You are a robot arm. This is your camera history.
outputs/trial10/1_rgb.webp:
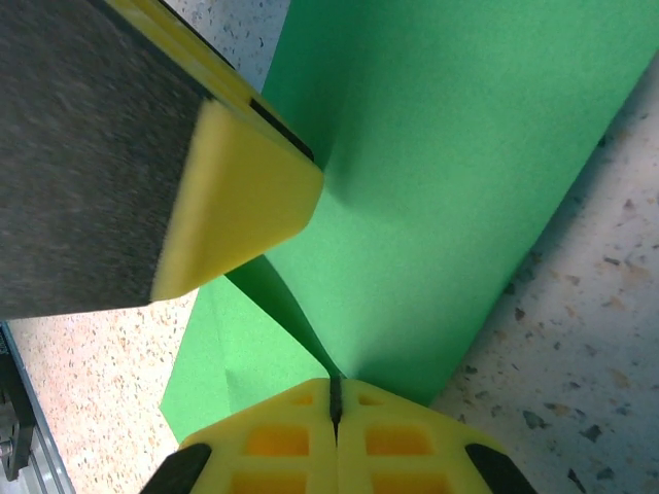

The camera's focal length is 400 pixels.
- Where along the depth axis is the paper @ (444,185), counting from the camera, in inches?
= 3.4
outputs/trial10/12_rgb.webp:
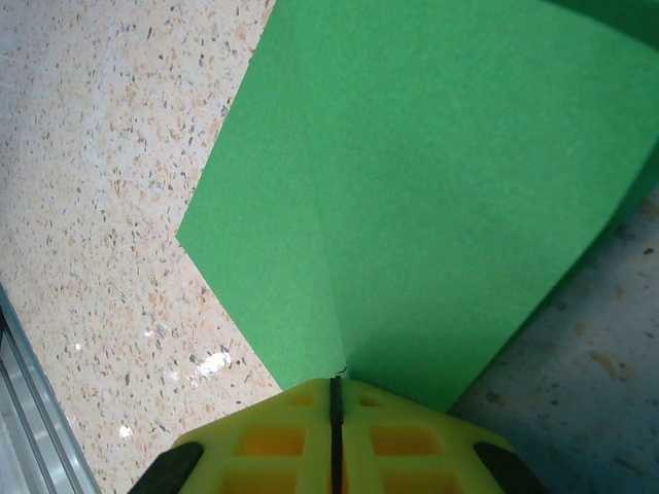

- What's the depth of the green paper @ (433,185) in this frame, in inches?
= 2.9
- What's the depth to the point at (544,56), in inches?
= 2.4
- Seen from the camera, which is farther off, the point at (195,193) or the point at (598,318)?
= point at (195,193)
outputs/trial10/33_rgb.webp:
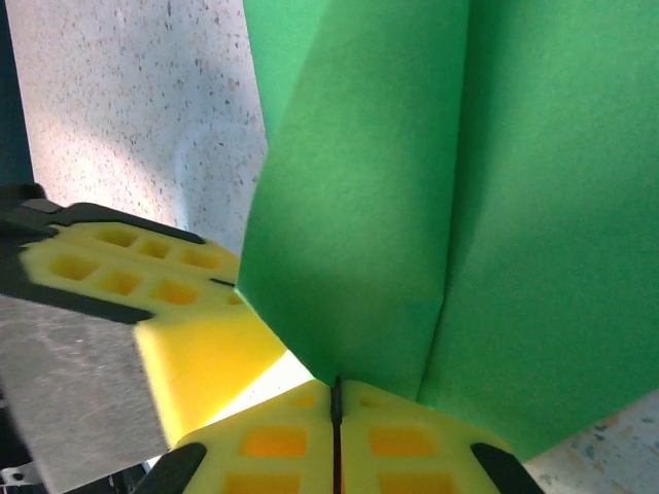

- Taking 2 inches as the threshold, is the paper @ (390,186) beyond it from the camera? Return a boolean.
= true
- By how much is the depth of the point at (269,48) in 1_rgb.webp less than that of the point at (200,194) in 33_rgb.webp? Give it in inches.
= 1.5
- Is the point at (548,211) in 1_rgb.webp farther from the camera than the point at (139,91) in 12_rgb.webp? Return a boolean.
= false
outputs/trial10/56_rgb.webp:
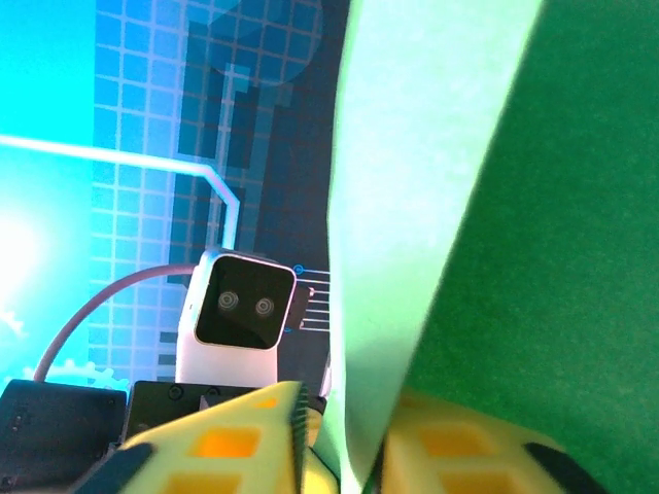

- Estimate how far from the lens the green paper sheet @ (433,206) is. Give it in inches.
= 2.3
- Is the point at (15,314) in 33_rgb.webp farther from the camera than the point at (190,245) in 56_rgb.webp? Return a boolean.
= false
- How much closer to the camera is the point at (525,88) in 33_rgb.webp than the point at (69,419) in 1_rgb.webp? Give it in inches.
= 7.5
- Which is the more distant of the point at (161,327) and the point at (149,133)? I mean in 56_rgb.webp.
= point at (161,327)
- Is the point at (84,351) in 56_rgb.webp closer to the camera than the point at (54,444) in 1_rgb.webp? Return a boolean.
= false
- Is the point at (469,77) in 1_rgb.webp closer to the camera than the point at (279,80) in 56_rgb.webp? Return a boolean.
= true
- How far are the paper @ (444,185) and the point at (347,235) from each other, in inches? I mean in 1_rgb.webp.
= 1.1
